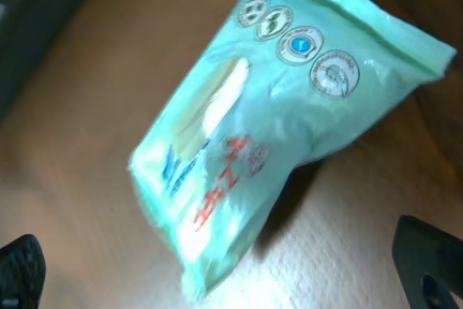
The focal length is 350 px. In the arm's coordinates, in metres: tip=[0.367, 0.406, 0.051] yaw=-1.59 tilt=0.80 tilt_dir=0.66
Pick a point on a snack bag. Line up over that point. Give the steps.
Snack bag: pixel (313, 61)
Where the gripper would land: (286, 233)
Gap right in the picture: about 0.025 m
Gap up in the picture: about 0.058 m
Picture right, in the arm's axes = (cos(yaw), sin(yaw)) = (cos(-1.59), sin(-1.59)) = (-0.019, -1.000)
Picture up, in the arm's axes = (-sin(yaw), cos(yaw)) = (1.000, -0.019)
Move = gap right * picture right + gap up * picture up = 0.025 * (-0.019, -1.000) + 0.058 * (1.000, -0.019) = (0.058, -0.026) m
Target = tip + move = (0.367, 0.406) + (0.058, -0.026) = (0.425, 0.380) m
Distance to move = sqrt(0.058^2 + (-0.026)^2) = 0.064 m
Lined up before moving (within 0.02 m)? 0.064 >= 0.02, so no
